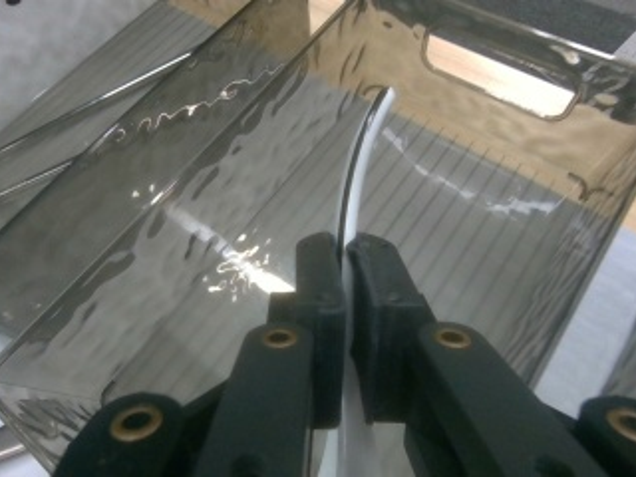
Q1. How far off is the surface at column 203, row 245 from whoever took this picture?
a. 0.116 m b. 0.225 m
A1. b

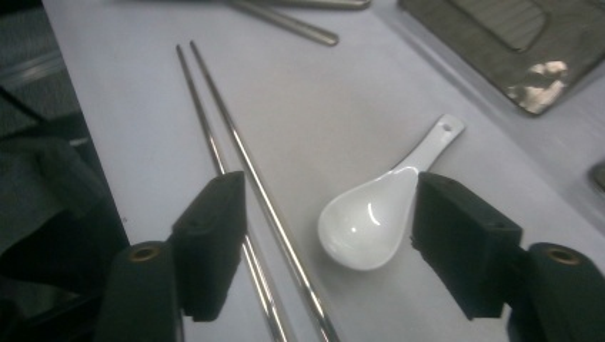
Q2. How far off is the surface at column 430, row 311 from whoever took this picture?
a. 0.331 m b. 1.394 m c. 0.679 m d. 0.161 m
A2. d

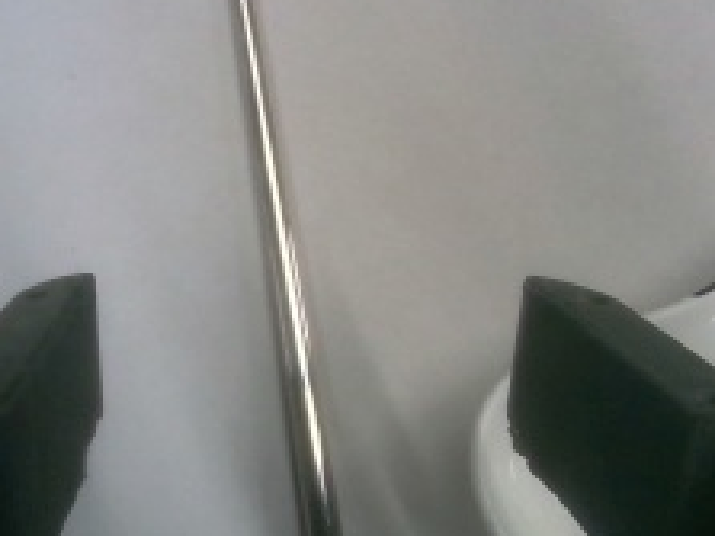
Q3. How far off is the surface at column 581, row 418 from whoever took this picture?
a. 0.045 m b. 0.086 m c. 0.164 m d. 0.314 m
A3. b

